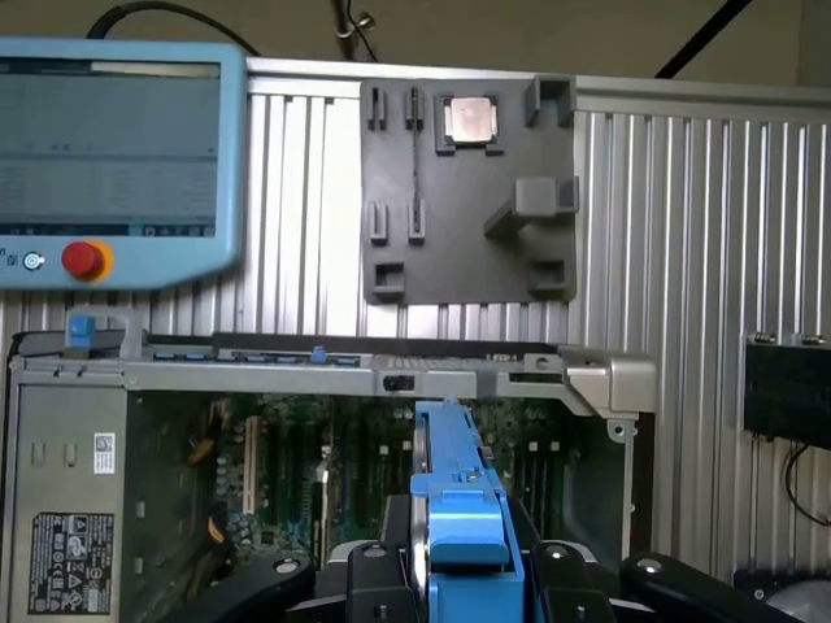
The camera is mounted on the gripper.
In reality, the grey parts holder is 7.8 inches wide.
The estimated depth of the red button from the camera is 16.6 inches.
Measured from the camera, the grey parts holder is 19.4 inches away.
